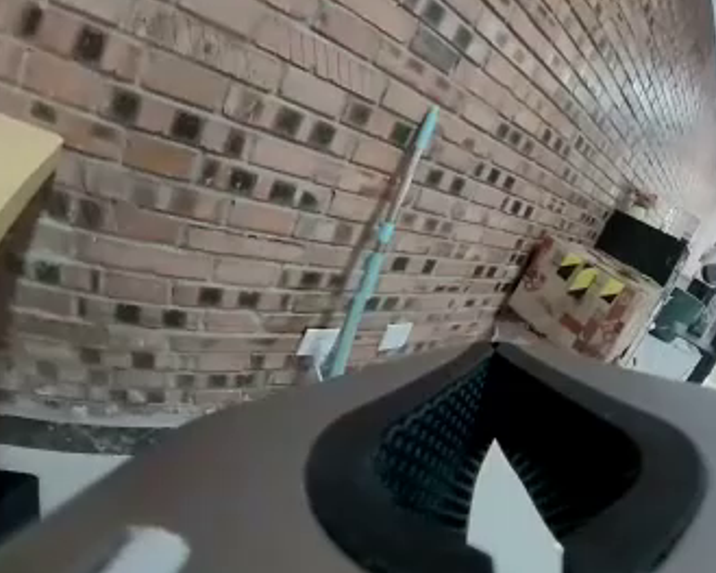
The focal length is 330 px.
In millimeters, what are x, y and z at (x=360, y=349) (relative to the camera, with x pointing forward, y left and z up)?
(989, -3, -176)

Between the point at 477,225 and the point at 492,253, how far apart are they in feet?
0.538

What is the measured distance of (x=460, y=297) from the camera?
106.1 cm

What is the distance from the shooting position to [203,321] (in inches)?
28.41

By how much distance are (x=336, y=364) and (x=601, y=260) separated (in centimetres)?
101.3

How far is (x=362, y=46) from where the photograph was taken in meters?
0.485

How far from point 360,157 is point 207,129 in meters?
0.276

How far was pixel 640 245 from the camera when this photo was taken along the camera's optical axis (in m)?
1.184

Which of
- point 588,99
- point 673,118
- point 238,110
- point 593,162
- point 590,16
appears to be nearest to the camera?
point 238,110

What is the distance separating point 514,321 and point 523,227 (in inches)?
16.20

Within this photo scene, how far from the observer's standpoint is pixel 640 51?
699 millimetres

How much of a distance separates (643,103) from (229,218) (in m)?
1.590

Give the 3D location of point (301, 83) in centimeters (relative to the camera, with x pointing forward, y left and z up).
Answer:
(50.1, 11.5, 32.0)

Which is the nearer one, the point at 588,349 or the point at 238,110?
the point at 238,110

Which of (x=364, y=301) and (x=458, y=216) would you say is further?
(x=458, y=216)

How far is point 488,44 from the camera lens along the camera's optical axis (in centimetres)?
54.1

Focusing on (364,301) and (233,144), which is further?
(364,301)

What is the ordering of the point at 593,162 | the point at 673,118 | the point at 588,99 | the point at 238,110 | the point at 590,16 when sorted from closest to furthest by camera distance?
1. the point at 238,110
2. the point at 590,16
3. the point at 588,99
4. the point at 593,162
5. the point at 673,118

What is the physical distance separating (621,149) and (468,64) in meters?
1.018

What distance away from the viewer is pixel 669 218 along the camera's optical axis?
4.669ft

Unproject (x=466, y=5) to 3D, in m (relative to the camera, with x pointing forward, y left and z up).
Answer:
(0.471, -0.172, 0.548)

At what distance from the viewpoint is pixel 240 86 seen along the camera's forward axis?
18.72 inches

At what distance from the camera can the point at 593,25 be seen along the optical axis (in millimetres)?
572
